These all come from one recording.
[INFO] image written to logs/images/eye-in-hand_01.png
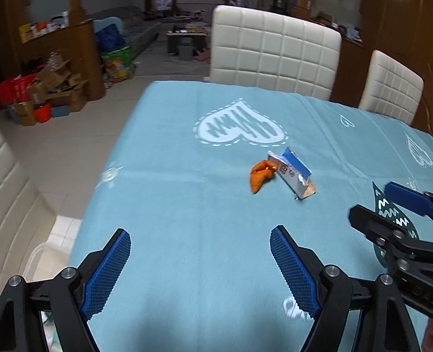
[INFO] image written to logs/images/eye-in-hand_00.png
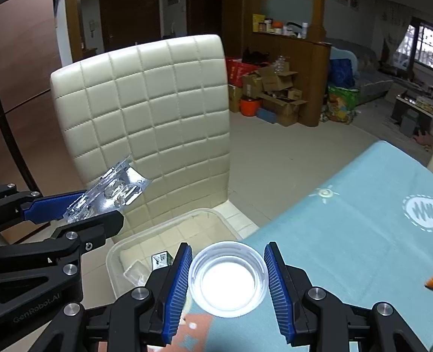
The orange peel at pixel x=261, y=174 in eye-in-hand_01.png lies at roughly 277 mm from the camera.
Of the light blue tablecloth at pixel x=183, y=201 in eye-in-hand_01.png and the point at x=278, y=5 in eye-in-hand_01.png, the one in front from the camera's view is the light blue tablecloth at pixel x=183, y=201 in eye-in-hand_01.png.
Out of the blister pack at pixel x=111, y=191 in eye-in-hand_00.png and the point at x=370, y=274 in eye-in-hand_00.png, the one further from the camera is the point at x=370, y=274 in eye-in-hand_00.png.
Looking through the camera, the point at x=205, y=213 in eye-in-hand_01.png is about 249 mm away.
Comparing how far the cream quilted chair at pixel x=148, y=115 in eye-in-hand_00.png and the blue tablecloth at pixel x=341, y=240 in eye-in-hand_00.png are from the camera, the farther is the cream quilted chair.
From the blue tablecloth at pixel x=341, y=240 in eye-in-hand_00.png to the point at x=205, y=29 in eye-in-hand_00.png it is 3664 mm.
